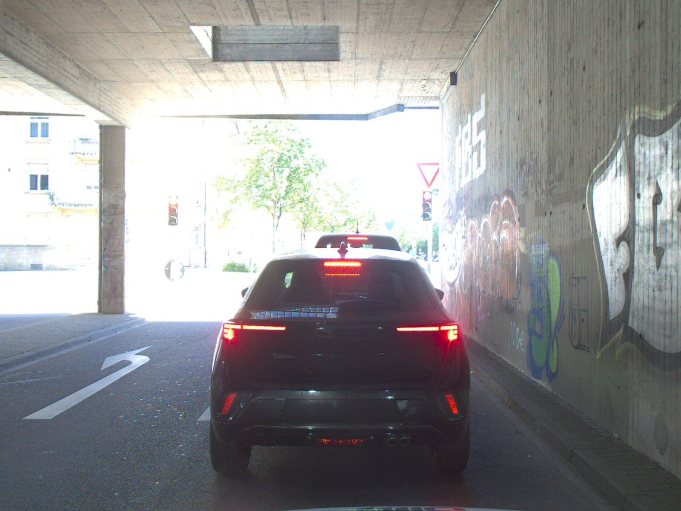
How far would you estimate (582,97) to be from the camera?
20.8 ft

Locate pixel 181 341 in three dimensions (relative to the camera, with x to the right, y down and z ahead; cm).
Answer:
(-270, 139, 1185)

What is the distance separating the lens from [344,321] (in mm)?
4255

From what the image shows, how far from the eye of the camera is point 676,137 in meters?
4.54

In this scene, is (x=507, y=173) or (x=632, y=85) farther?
(x=507, y=173)

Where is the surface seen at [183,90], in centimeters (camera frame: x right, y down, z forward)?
(-334, -335, 1482)

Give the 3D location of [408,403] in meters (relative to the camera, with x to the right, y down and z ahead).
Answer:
(0.43, 0.88, 4.28)

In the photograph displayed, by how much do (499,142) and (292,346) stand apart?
6.47 meters

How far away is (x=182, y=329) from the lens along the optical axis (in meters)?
13.7

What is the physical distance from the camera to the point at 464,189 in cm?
1265

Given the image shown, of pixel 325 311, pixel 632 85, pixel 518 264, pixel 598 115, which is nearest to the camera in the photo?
pixel 325 311

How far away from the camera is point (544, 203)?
758 cm

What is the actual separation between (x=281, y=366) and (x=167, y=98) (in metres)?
12.3

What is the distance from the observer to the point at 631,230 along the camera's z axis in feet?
17.4

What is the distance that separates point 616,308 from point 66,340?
8688 mm

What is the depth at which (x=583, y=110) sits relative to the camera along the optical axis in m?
6.34

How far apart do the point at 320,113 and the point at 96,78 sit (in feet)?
18.8

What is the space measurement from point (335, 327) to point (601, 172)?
3.02 m

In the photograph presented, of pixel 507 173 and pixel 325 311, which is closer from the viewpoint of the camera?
pixel 325 311

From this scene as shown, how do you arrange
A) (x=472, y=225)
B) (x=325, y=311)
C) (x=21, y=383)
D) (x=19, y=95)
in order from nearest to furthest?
1. (x=325, y=311)
2. (x=21, y=383)
3. (x=472, y=225)
4. (x=19, y=95)

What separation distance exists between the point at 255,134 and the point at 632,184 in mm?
50730

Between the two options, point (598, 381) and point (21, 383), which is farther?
point (21, 383)

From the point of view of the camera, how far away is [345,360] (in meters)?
4.23
